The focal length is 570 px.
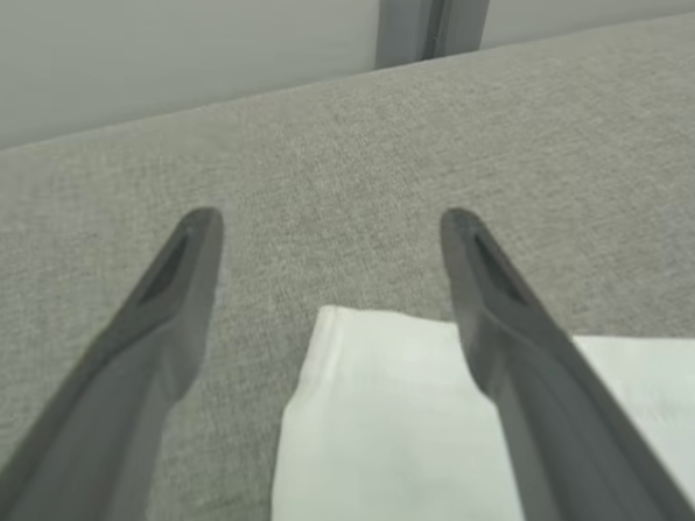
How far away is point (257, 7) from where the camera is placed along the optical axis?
1.443ft

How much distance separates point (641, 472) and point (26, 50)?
18.97 inches

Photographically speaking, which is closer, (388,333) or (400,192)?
(388,333)

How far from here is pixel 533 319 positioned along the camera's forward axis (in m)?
0.08

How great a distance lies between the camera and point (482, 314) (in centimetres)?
8.3

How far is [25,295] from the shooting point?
0.15m

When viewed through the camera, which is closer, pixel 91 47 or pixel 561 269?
pixel 561 269

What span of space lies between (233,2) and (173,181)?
1.017 feet

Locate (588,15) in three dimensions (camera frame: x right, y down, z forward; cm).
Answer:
(25.1, -25.3, 56.3)

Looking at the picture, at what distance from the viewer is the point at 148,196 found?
6.94 inches

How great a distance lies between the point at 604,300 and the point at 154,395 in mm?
118

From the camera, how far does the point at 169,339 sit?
0.08 meters

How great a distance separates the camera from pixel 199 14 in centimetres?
43.1

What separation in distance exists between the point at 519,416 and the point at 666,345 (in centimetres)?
8.7

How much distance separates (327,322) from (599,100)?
0.14m

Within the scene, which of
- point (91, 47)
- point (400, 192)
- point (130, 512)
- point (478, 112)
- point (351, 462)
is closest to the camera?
point (130, 512)

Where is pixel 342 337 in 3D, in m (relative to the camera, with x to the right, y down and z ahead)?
(-0.001, 0.018, 0.140)

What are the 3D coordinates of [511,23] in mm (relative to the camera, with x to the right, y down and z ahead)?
(165, -236, 546)

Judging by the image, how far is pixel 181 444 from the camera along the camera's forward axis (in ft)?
0.42

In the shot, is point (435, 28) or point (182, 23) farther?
point (435, 28)

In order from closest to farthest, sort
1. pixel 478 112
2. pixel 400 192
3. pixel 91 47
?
pixel 400 192 < pixel 478 112 < pixel 91 47

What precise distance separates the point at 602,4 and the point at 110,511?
0.64m

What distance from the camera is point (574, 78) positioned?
0.701ft
